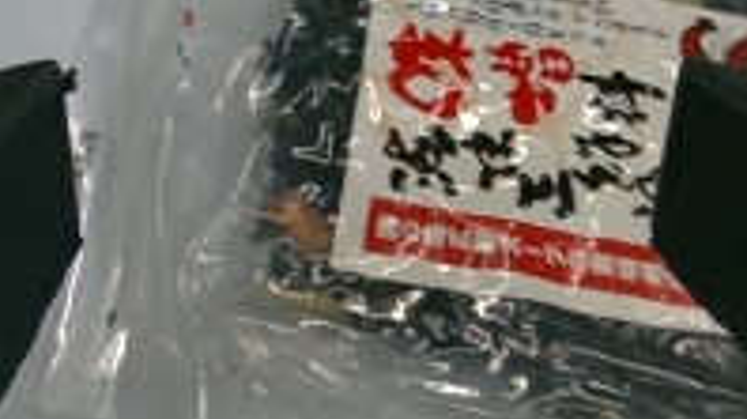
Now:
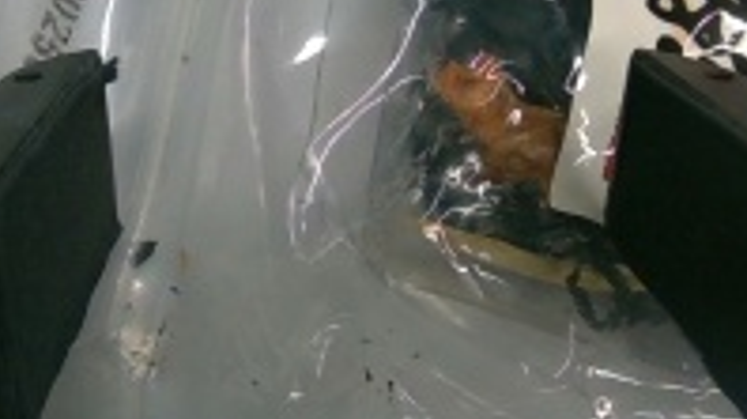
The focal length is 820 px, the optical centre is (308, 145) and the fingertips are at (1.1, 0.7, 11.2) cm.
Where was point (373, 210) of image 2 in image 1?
[228, 281]
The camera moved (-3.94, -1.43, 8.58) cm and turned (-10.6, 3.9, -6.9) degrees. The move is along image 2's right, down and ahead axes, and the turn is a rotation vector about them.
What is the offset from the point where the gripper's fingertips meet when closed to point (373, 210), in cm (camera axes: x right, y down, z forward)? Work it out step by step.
Same point in image 1: (228, 281)
Lens distortion: small
Without the rotation = (228, 281) rotated by (10.6, -3.9, 6.9) degrees = (166, 115)
Parallax in x = 166 - 373 = -207 px
Pixels from centre = 166 - 308 = -142 px
Depth = (focal length · move right - pixels from centre · move ahead) / parallax = (820 · (-3.94) - (-142) · 8.58) / (-207) = (-3230.8 - (-1218.36)) / (-207) = -2012.44 / (-207) = 9.7 cm
Right of the camera = (x - centre x) · depth / focal length = (373 - 308) · 9.7 / 820 = 0.8 cm
Down from the camera = (y - centre y) · depth / focal length = (210 - 145) · 9.7 / 820 = 0.8 cm
From the fingertips = (right, down, depth) - fingertips = (0.8, 0.8, 9.7) - (1.1, 0.7, 11.2) = (-0.3, 0.1, -1.5) cm
Would the fingertips close on that exact spot? yes
